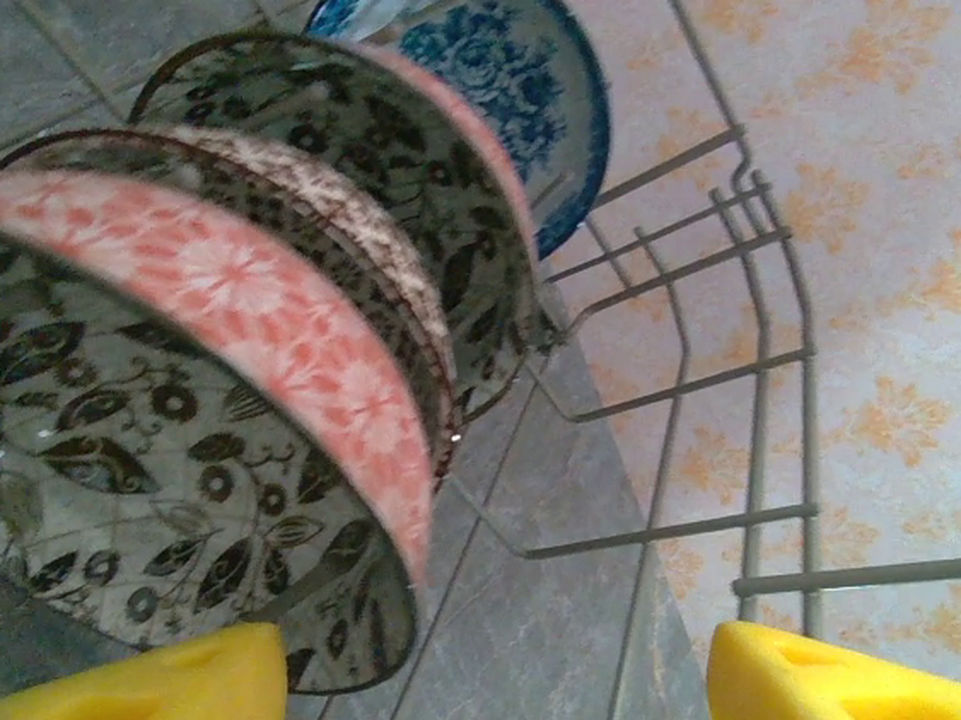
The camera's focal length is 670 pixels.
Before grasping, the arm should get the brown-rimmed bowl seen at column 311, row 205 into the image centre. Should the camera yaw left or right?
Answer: left
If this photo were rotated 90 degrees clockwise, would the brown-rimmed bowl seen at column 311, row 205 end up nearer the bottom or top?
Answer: top
